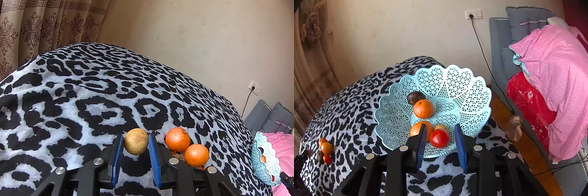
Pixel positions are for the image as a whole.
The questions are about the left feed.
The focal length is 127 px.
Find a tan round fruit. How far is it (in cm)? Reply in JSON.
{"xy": [136, 141], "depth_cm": 11.9}
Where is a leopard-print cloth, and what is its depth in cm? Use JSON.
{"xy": [75, 112], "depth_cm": 16.8}
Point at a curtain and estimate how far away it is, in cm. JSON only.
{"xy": [44, 30], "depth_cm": 37.0}
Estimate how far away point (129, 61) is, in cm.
38.7
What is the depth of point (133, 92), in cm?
25.9
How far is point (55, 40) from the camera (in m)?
0.508
